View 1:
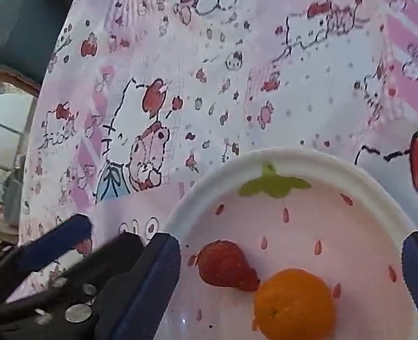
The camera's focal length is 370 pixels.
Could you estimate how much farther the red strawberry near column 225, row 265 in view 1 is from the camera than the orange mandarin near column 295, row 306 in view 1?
2.1 in
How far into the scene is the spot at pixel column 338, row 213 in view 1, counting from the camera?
7.9 in
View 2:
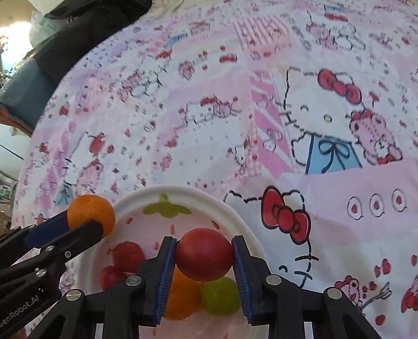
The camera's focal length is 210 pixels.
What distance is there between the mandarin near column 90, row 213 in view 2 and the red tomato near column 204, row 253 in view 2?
4.0 in
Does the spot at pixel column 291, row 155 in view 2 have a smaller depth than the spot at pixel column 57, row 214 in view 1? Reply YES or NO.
YES
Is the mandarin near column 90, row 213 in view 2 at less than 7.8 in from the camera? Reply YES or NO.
YES
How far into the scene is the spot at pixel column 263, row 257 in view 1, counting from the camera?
9.3 in
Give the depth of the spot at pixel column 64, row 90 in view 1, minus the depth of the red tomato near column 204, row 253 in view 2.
13.6 in
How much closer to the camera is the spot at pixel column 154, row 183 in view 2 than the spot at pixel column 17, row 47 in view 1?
11.4 in
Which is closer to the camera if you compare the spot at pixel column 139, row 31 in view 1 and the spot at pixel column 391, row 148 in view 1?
the spot at pixel column 391, row 148 in view 1
